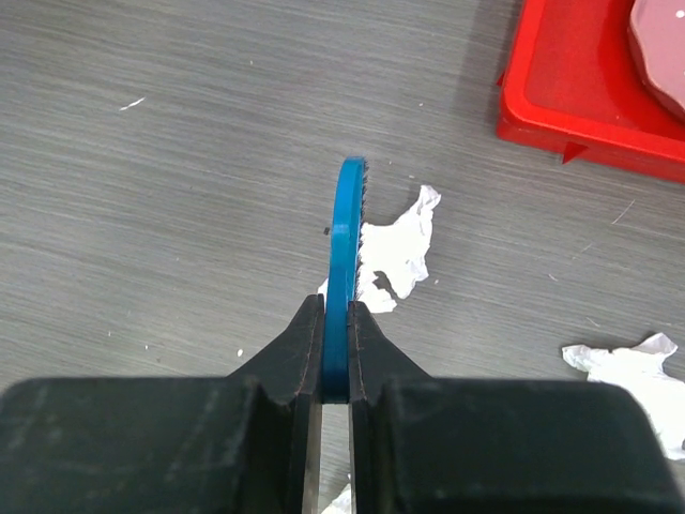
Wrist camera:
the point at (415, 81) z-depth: 35.9 cm
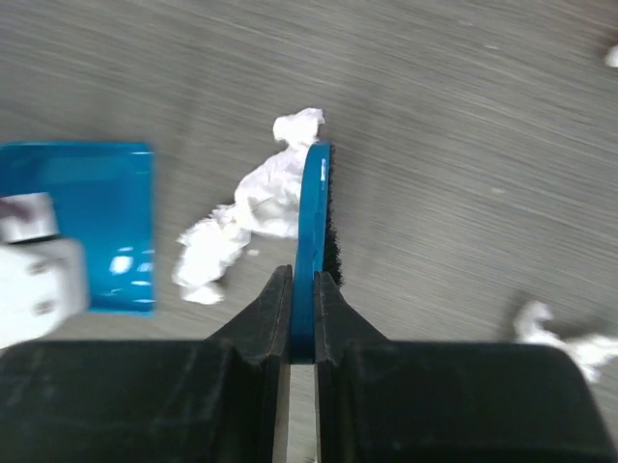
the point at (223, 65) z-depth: 24.7 cm
